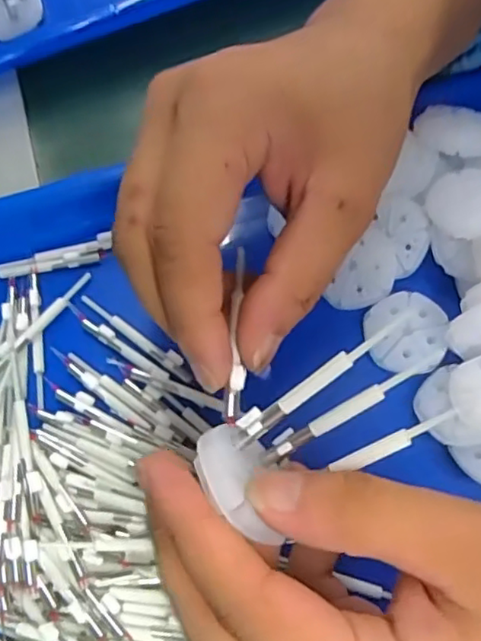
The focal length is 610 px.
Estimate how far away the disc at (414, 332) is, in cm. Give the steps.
Edge pixels: (362, 326), (447, 326)
Real size ~ 3.9 cm
Size in pixels = 447 - 362 = 85 px
Distance from the camera = focal length * real size / size in pixels = 610 * 3.9 / 85 = 28.0 cm
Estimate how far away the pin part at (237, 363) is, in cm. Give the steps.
Edge pixels: (241, 247), (233, 423)
Real size ~ 5.9 cm
Size in pixels = sqrt((241 - 233)**2 + (423 - 247)**2) = 176 px
Distance from the camera = focal length * real size / size in pixels = 610 * 5.9 / 176 = 20.4 cm
